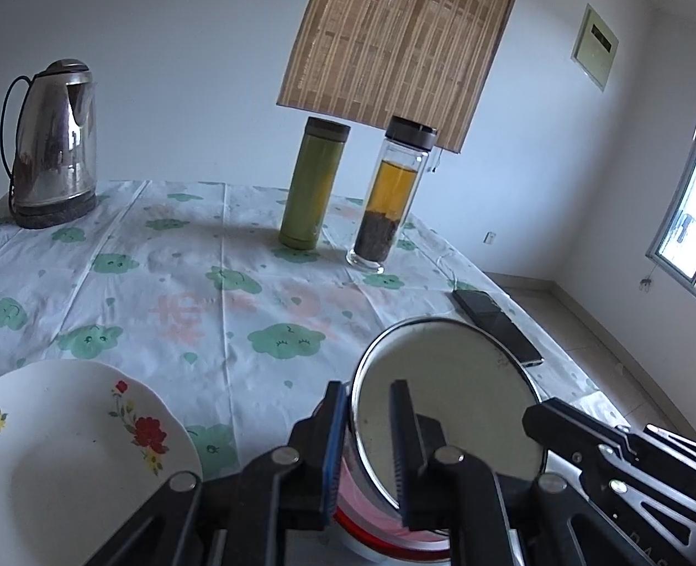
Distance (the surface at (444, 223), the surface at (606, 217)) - 1.82 m
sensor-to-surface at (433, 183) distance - 2.05 m
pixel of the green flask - (312, 182)
